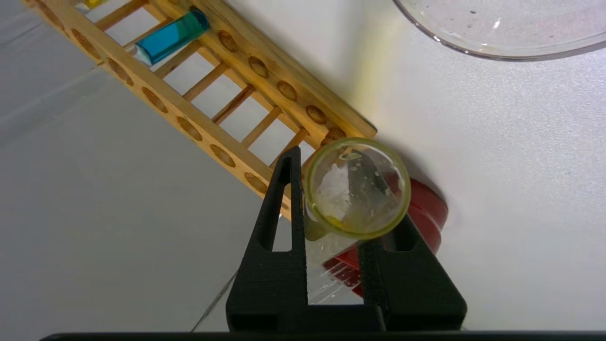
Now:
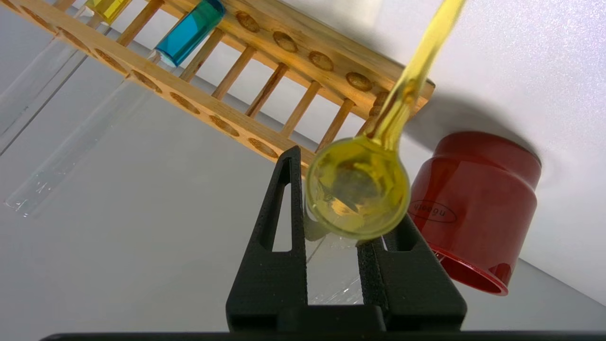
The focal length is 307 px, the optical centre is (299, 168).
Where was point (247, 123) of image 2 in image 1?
[213, 130]
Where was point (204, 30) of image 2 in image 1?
[185, 39]
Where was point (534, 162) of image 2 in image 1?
[442, 206]
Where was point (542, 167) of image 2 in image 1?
[448, 211]
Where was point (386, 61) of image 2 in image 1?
[341, 102]
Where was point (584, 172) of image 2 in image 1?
[476, 221]
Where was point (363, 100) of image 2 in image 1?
[317, 131]
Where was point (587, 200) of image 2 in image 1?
[477, 245]
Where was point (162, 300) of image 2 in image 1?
[70, 302]
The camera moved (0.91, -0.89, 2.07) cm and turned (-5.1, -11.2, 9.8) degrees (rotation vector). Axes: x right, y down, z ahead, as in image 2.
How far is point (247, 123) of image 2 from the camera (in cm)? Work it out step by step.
In image 1: (213, 130)
Lens distortion: small
With the camera's turn undone = (213, 130) rotated by (5.1, 11.2, -9.8) degrees = (267, 114)
Disparity in x = 267 - 247 = 20 px
Pixels from centre = 267 - 299 = -32 px
Depth = (focal length · move right - pixels from centre · move ahead) / disparity = (307 · 0.91 - (-32) · 2.07) / 20 = (279.37 - (-66.24)) / 20 = 345.61 / 20 = 17.3 cm
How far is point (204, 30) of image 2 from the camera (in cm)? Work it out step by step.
In image 1: (185, 39)
Lens distortion: small
With the camera's turn undone = (185, 39) rotated by (5.1, 11.2, -9.8) degrees = (224, 31)
Disparity in x = 224 - 204 = 20 px
Pixels from centre = 224 - 299 = -75 px
Depth = (focal length · move right - pixels from centre · move ahead) / disparity = (307 · 0.91 - (-75) · 2.07) / 20 = (279.37 - (-155.25)) / 20 = 434.62 / 20 = 21.7 cm
